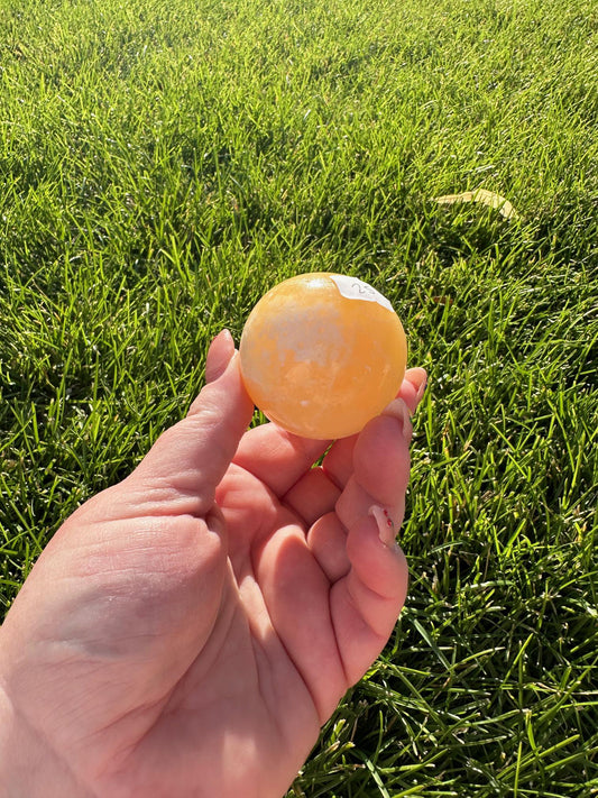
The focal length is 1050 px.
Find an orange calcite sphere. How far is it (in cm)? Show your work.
Location: (322, 355)
Edge pixels: (257, 404), (389, 303)
Apparent size = sqrt((389 - 257)^2 + (404 - 303)^2) = 166 px
Real size ≈ 5.0 cm
Depth = focal length * real size / apparent size = 1050 * 5.0 / 166 = 31.6 cm
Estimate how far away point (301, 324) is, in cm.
31.2
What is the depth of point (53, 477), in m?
0.395
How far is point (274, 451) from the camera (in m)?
0.371
